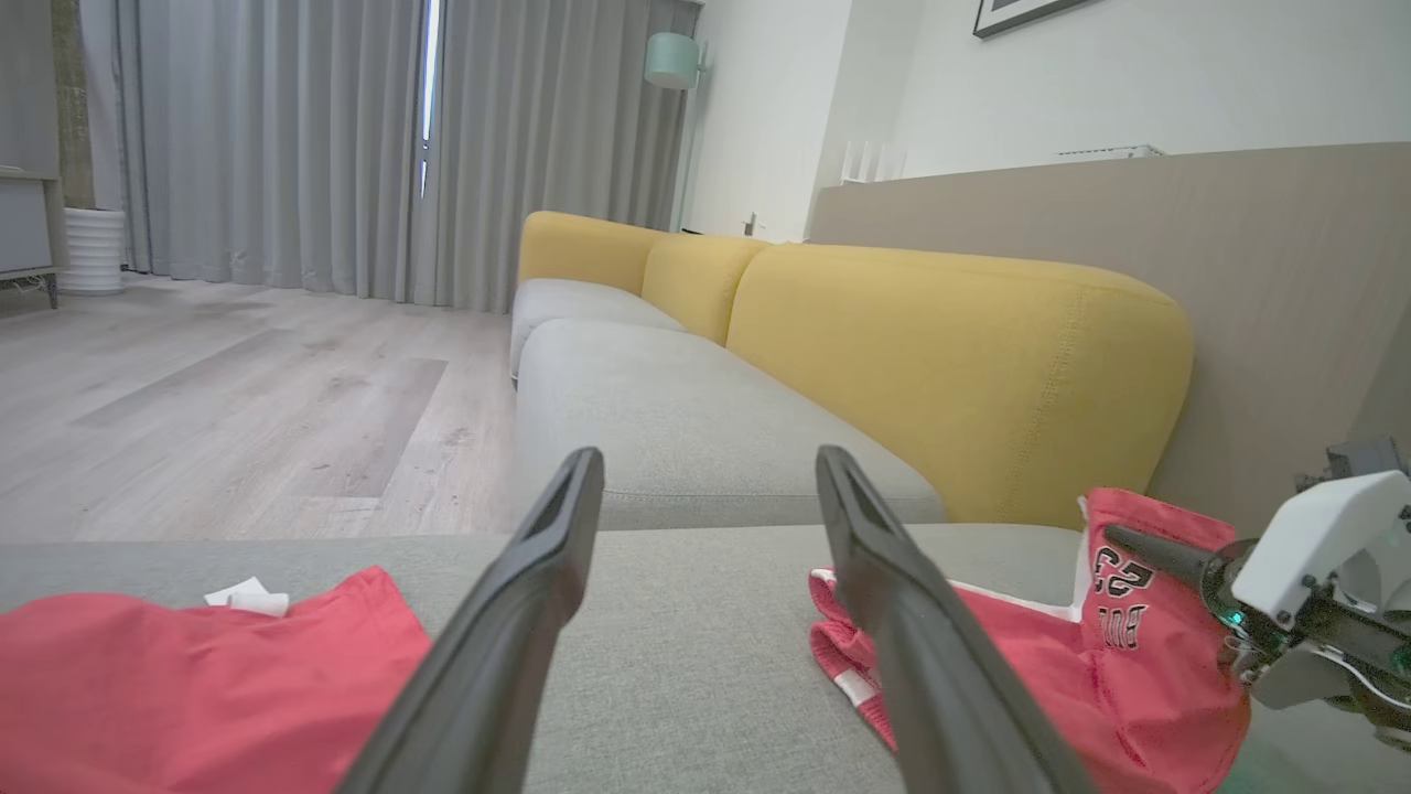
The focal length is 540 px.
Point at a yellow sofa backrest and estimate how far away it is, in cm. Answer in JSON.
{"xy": [1001, 365], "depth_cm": 75.8}
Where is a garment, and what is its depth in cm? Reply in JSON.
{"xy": [1143, 657], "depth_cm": 26.3}
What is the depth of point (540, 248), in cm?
259.0
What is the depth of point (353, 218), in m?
2.985
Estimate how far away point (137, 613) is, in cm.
19.6
